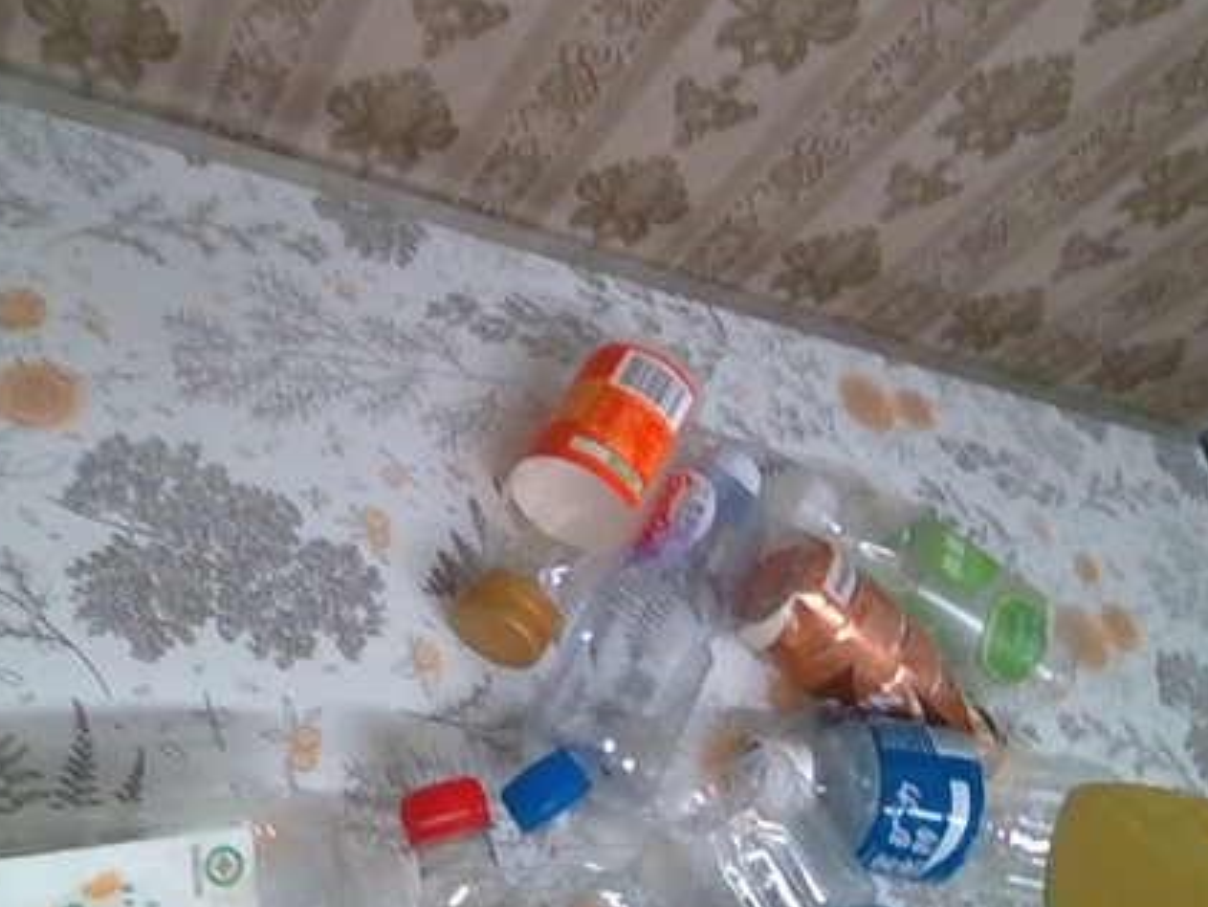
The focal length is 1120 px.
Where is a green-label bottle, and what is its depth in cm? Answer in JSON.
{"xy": [968, 598], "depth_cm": 52.6}
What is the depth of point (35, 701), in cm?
37.3
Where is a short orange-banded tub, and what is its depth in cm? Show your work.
Position in the image: (598, 440)
Edges: (550, 539), (671, 357)
Size in pixels = √((671 - 550)² + (539 - 357)²) = 219 px
Real size ≈ 9.7 cm
Depth = focal length · real size / size in pixels = 1120 · 9.7 / 219 = 49.6 cm
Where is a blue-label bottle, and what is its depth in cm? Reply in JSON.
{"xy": [890, 805], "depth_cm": 44.7}
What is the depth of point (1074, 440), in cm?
73.8
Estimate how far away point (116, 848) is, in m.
0.313
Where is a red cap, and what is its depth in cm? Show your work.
Position in the image: (446, 810)
Edges: (403, 819), (487, 799)
Size in pixels = √((487 - 403)² + (819 - 799)²) = 86 px
Real size ≈ 2.9 cm
Depth = focal length · real size / size in pixels = 1120 · 2.9 / 86 = 37.8 cm
